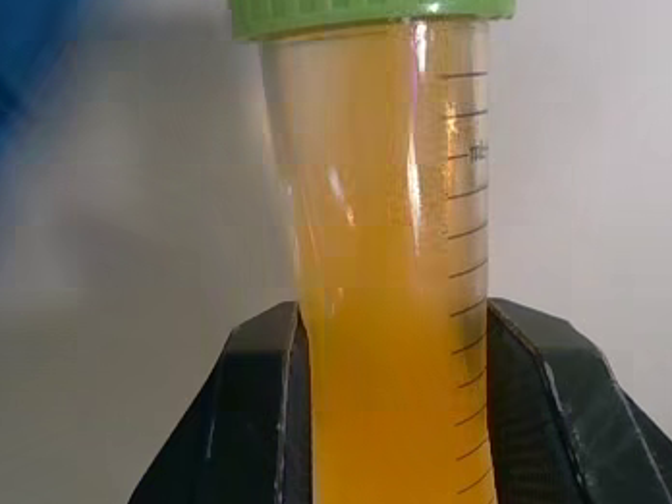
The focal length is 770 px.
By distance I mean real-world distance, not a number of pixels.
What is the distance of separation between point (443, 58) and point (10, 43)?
0.260 ft

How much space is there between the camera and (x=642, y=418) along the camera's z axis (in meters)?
0.070

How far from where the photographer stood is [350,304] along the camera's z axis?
0.091 metres

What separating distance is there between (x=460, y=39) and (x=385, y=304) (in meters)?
0.031

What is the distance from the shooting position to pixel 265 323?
9.1 centimetres

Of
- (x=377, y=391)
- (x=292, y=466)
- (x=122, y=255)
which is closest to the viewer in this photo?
(x=292, y=466)

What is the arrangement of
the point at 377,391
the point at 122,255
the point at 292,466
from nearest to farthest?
1. the point at 292,466
2. the point at 377,391
3. the point at 122,255

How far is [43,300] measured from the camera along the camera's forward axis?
12.8 cm

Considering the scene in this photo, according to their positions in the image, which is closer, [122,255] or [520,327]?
[520,327]

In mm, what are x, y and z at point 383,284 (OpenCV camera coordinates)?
(5, 4, 89)

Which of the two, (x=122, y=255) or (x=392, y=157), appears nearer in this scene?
(x=392, y=157)

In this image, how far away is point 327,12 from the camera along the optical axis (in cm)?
8.0

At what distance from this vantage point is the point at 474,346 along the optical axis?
0.309 feet

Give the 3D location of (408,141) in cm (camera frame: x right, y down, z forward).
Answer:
(0.8, -1.2, 8.6)

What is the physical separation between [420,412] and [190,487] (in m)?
0.035

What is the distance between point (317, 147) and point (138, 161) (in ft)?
0.176

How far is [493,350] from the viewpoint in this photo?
0.093 metres

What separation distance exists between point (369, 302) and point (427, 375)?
0.45 inches

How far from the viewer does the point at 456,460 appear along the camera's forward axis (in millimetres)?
95

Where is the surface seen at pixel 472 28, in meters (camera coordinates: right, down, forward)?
(0.016, -0.026, 0.088)

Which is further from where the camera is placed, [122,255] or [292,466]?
[122,255]

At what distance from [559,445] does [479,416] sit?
2.8cm

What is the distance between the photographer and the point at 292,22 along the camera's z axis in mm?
81
